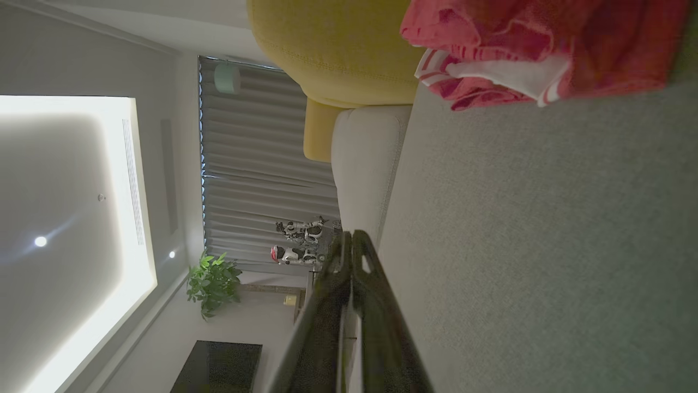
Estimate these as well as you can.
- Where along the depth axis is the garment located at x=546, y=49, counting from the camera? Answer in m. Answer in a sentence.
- Its depth is about 0.1 m.
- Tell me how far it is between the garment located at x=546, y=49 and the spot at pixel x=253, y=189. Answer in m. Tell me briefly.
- 4.1 m
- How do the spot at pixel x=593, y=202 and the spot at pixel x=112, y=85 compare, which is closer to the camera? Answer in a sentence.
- The spot at pixel x=593, y=202 is closest.
